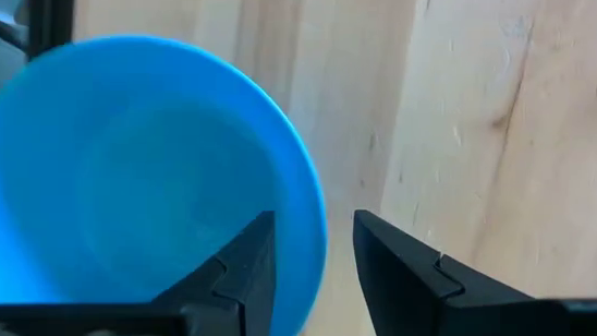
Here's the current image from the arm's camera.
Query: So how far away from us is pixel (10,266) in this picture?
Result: 117 millimeters
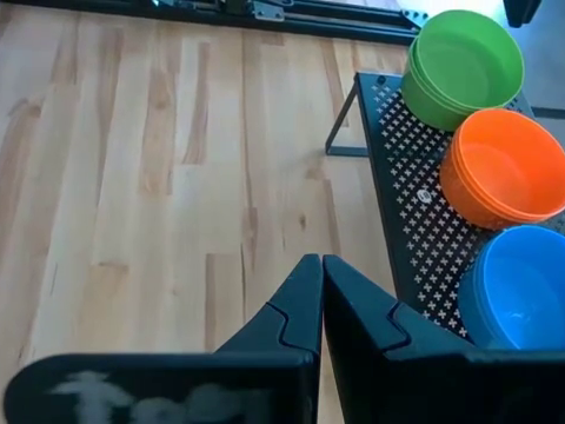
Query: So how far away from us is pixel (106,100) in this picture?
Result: 549 millimeters
